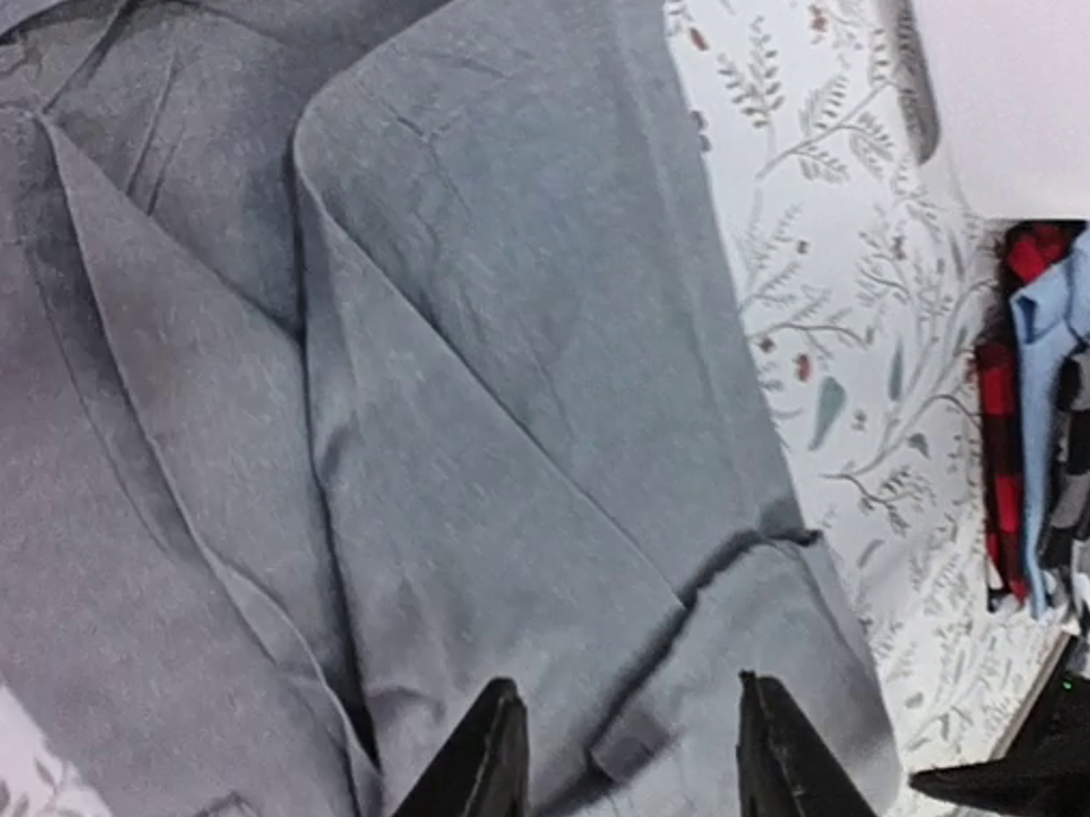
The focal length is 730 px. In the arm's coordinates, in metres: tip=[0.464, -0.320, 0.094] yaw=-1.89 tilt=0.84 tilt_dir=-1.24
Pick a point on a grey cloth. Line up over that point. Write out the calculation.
Grey cloth: at (359, 408)
Spot straight below the gripper: (395, 568)
Error right in the image ≈ -0.007 m
Error up in the image ≈ 0.038 m
Image right, in the arm's axes = (cos(yaw), sin(yaw)) = (cos(-1.89), sin(-1.89)) = (-0.314, -0.949)
Image up, in the arm's axes = (-sin(yaw), cos(yaw)) = (0.949, -0.314)
Move = error right × image right + error up × image up = -0.007 × (-0.314, -0.949) + 0.038 × (0.949, -0.314) = (0.038, -0.005) m
Target = tip + move = (0.464, -0.320) + (0.038, -0.005) = (0.502, -0.325) m
Distance to move = √(0.038² + (-0.005)²) = 0.038 m
Lined up before the move (within 0.02 m)? 0.038 ≥ 0.02, so no
